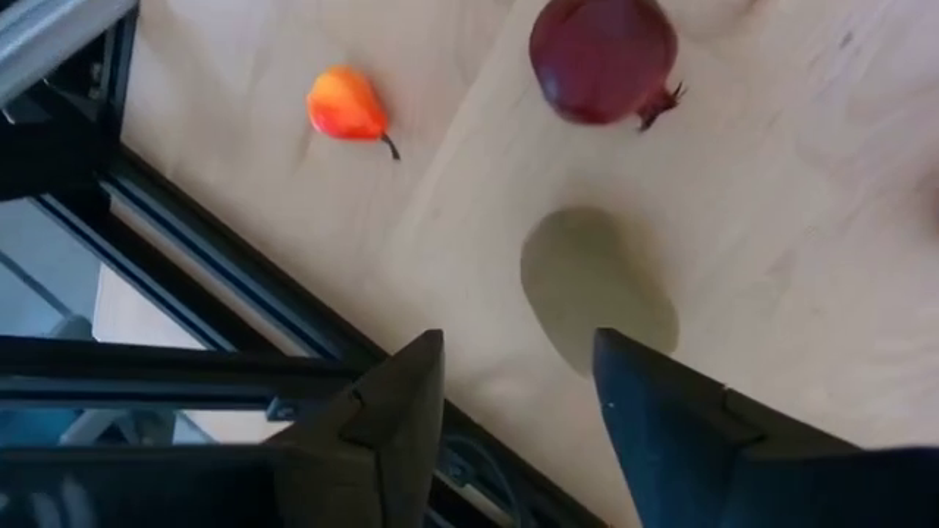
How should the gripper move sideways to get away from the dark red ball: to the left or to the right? left
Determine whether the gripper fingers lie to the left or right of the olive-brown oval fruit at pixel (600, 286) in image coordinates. left
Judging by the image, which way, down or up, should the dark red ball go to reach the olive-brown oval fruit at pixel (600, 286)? down
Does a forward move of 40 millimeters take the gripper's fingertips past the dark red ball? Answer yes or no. no
